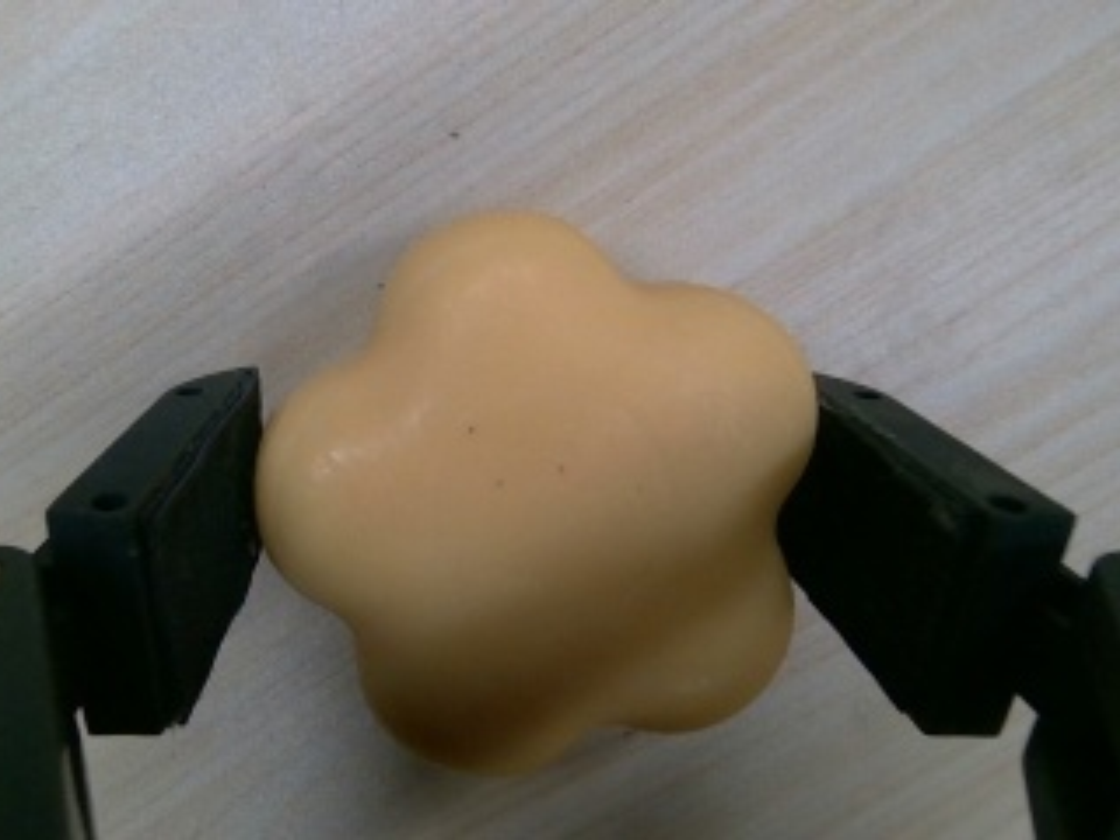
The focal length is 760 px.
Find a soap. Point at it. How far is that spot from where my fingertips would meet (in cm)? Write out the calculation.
Where the fingertips would meet: at (534, 463), depth ≈ 11.2 cm
Soap: at (530, 470), depth ≈ 7.5 cm
Ahead = object depth - fingertip depth = 7.5 - 11.2 = -3.7 cm
Right of the fingertips ≈ -0.4 cm
Down from the fingertips ≈ -0.1 cm
Straight-line distance = √(ahead² + right² + down²) = √((-3.7)² + (-0.4)² + (-0.1)²) = 3.7 cm
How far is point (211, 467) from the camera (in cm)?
7.9
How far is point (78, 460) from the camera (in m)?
0.112
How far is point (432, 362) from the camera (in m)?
0.076
